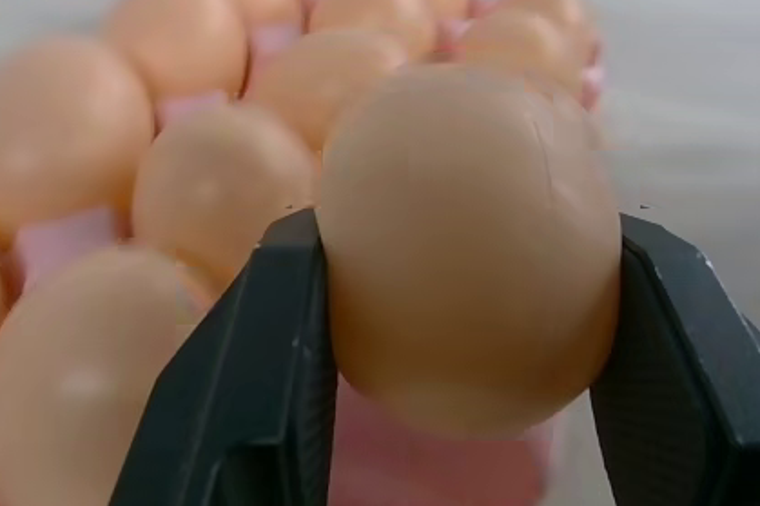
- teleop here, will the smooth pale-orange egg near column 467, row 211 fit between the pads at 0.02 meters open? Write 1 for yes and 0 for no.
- 0
